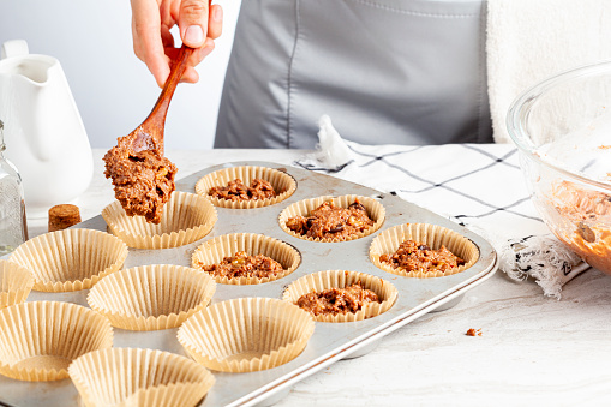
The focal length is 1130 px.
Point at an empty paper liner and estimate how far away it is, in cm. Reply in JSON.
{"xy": [246, 334], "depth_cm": 59.7}
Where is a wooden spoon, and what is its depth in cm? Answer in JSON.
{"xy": [147, 157], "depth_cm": 65.7}
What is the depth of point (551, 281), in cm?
65.1
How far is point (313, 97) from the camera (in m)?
0.908
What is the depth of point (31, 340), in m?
0.587
